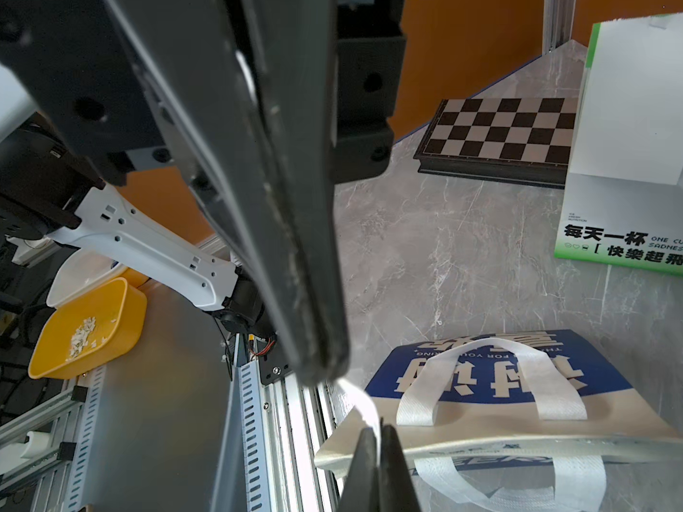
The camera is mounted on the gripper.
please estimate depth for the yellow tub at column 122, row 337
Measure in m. 0.731 metres
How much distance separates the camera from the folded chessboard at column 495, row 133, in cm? 55.3 centimetres
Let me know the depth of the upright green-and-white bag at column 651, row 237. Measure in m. 0.335 metres
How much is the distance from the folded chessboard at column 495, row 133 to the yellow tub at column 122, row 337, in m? 0.832 metres
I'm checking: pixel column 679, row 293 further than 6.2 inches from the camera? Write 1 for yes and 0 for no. 1
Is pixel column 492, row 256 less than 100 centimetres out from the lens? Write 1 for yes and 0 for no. 1
